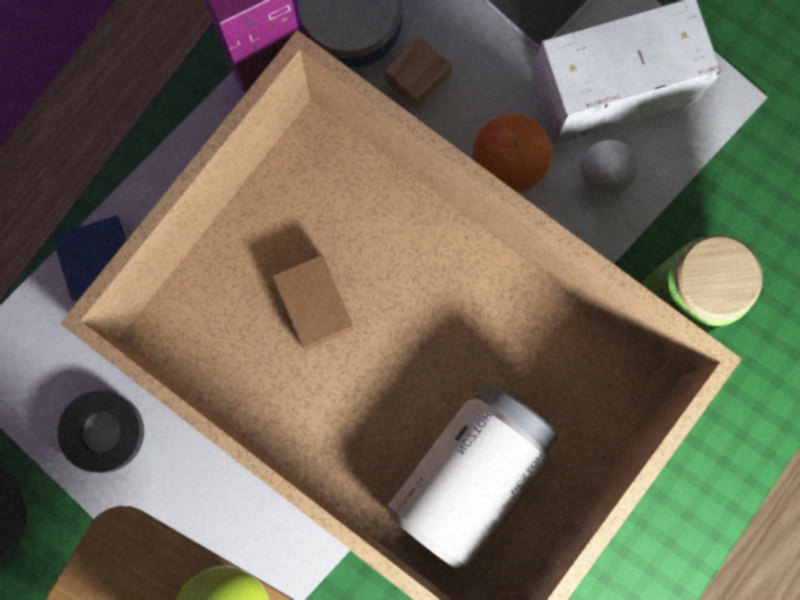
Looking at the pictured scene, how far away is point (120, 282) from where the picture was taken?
0.873 metres

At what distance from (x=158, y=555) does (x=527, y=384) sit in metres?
0.311

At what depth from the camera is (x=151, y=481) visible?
0.956 metres

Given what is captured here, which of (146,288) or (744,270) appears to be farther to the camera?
(146,288)

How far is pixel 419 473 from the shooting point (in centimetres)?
90.3

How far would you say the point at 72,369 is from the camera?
3.173 feet

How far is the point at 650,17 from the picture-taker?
3.053ft

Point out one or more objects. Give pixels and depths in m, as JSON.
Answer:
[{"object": "box", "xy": [624, 70], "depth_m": 0.925}, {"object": "block", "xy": [417, 72], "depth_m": 0.975}]

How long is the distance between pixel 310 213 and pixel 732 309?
0.331m

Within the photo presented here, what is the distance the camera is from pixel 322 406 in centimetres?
96.2

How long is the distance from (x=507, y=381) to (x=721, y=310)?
188 mm

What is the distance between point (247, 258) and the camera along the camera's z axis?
0.977 metres

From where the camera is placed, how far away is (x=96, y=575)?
2.668 feet

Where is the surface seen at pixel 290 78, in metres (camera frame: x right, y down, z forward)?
(-0.079, -0.159, 0.908)

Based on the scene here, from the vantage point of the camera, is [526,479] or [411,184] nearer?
[526,479]

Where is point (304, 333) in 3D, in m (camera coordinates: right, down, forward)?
(-0.072, 0.025, 0.946)

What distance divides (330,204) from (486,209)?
0.133 m

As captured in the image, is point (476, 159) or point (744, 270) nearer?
point (744, 270)
